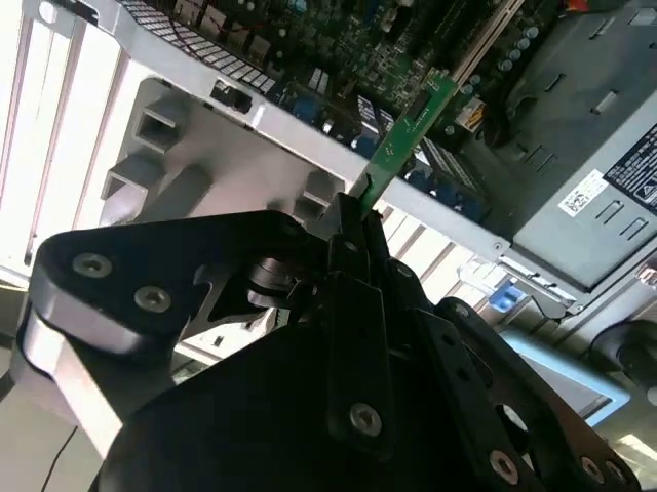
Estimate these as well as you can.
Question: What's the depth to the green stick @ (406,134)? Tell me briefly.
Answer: Maybe 153 mm.

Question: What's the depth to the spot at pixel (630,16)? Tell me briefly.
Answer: Maybe 235 mm.

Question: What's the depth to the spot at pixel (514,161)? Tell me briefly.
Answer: Maybe 272 mm.

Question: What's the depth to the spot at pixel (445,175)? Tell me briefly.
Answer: Maybe 258 mm.

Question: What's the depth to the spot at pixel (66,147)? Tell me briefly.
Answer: Maybe 391 mm.

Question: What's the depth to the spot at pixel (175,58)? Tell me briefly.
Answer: Maybe 189 mm.

